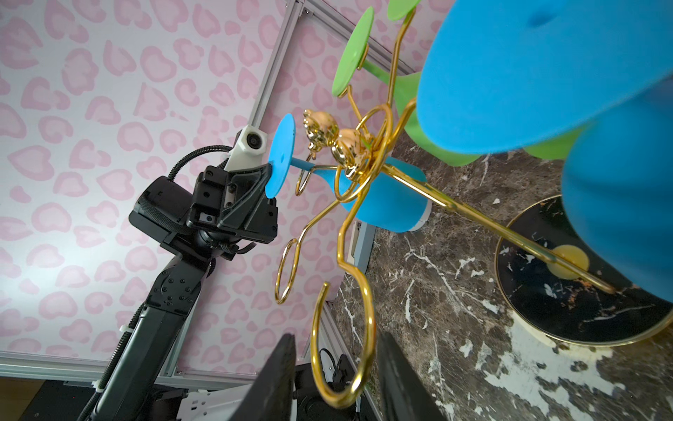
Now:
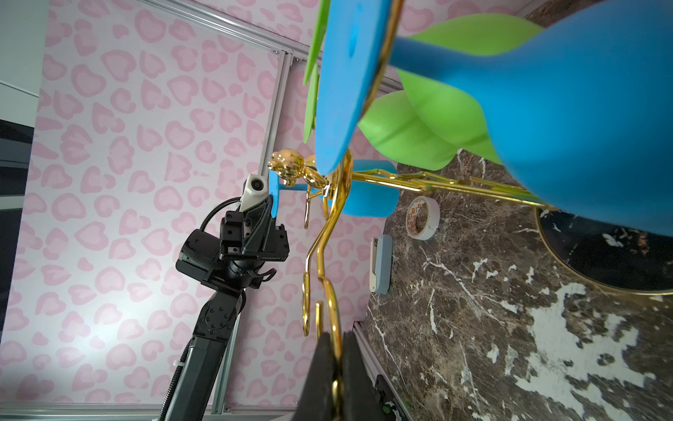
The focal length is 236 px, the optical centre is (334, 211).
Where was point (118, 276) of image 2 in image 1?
[63, 215]
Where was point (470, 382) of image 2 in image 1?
[438, 372]
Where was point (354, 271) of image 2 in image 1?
[331, 251]
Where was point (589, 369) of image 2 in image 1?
[561, 374]
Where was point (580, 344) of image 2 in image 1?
[557, 350]
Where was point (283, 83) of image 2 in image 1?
[288, 35]
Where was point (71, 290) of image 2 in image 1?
[0, 222]
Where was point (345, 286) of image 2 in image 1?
[319, 265]
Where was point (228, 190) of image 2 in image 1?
[208, 141]
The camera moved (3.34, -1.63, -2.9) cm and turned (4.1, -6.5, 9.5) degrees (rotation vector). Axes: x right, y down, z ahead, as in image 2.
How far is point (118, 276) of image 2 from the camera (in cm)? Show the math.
In image 1: (63, 215)
Lens distortion: small
Without the rotation = (63, 215) rotated by (-4.1, 6.5, -9.5) degrees = (121, 269)
Parallax in y = 269 − 276 = -7 px, too small to triangulate
Depth ≈ 64.8 cm
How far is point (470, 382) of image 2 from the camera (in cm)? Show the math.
In image 1: (438, 372)
Lens distortion: small, but non-square pixels can throw off triangulation
Depth ≈ 36.2 cm
